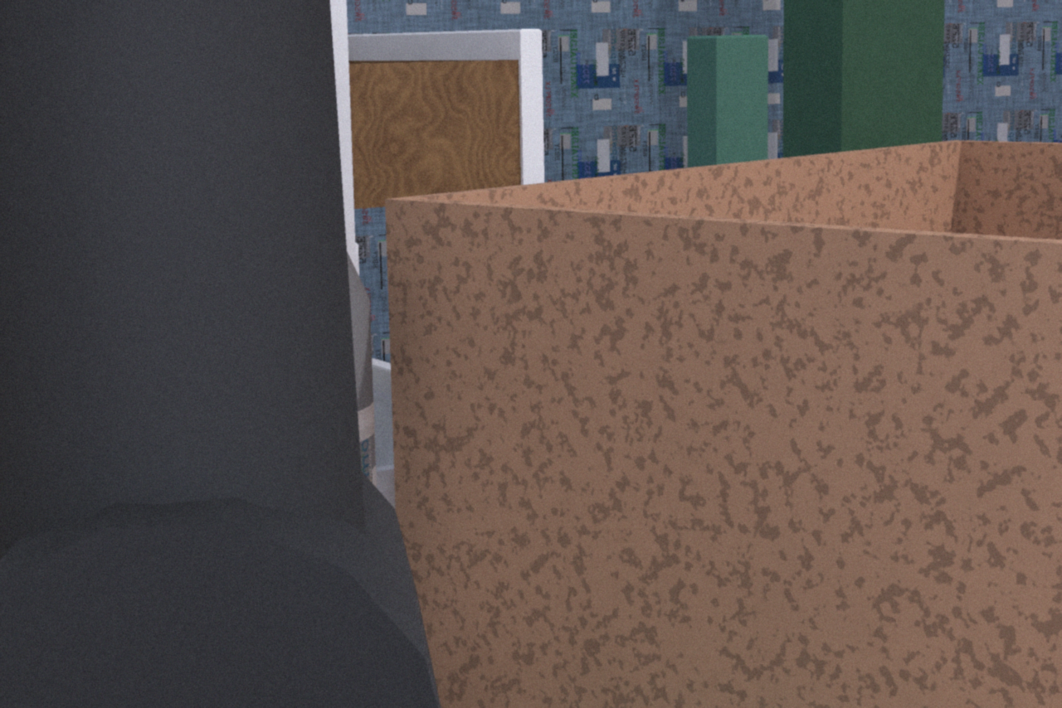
Distance to the point at (x=648, y=583) exceeds distance to the point at (x=157, y=159) by how much in m?
0.230
Say which is nearer to the lens: the point at (x=743, y=596) or the point at (x=391, y=491).
point at (x=743, y=596)
what's the gap in depth from the point at (x=1054, y=374) to the point at (x=695, y=573)
I need it in m.
0.094
